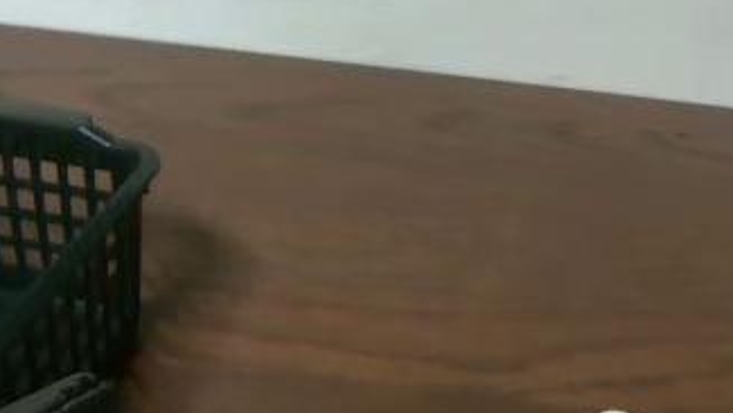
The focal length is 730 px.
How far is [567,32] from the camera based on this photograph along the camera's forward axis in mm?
571

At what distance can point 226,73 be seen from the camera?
0.588 metres

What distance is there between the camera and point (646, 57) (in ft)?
1.887

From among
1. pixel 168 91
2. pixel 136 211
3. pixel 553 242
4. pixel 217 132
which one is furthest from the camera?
pixel 168 91

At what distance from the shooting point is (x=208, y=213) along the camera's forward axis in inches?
16.98

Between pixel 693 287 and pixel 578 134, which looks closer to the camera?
pixel 693 287

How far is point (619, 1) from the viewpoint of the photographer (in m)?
0.551

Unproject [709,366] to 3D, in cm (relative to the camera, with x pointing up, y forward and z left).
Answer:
(-7.8, 34.1, -16.7)

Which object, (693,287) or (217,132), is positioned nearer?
(693,287)

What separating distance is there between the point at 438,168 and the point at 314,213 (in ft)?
0.317

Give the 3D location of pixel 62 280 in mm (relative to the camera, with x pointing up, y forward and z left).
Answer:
(-25, 263, 101)

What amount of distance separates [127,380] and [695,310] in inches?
11.04

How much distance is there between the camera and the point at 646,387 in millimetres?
329

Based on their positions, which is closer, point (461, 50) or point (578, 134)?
point (578, 134)

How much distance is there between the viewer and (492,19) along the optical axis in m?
0.571

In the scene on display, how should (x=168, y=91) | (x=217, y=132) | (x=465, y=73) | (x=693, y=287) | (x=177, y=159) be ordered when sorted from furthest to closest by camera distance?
(x=465, y=73) > (x=168, y=91) > (x=217, y=132) > (x=177, y=159) > (x=693, y=287)

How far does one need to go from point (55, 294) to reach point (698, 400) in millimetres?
269

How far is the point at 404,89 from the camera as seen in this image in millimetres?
585

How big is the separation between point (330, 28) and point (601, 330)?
0.342 m

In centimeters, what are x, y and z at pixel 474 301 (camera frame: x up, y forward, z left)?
(-4.8, 37.5, -5.7)

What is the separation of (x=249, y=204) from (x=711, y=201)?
0.299 meters

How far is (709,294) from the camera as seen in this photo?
0.386m

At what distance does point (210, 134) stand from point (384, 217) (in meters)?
0.146
